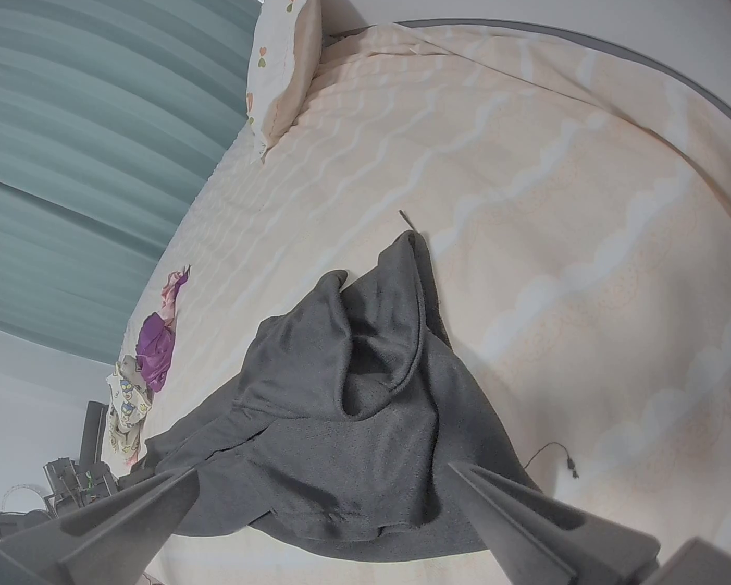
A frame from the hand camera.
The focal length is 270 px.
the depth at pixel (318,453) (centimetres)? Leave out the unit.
15.1

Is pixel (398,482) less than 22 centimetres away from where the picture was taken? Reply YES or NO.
YES

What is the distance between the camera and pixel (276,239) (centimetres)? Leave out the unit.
34.6

